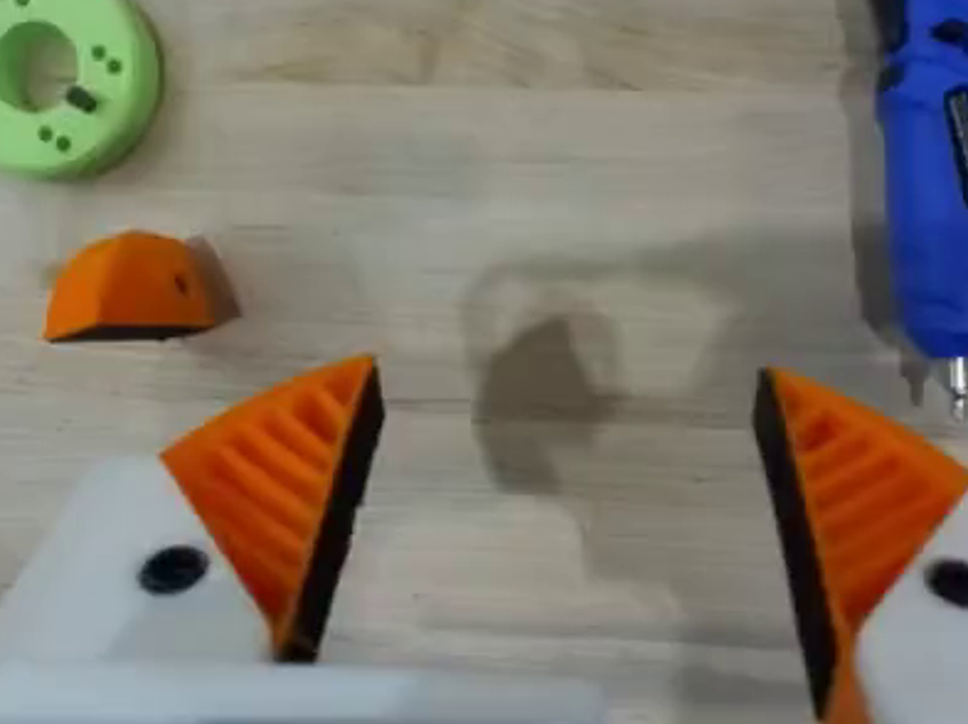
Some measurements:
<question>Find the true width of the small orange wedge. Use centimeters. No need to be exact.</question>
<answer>About 4 cm.</answer>
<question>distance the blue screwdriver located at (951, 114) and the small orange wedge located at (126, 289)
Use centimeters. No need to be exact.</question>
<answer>About 30 cm.</answer>
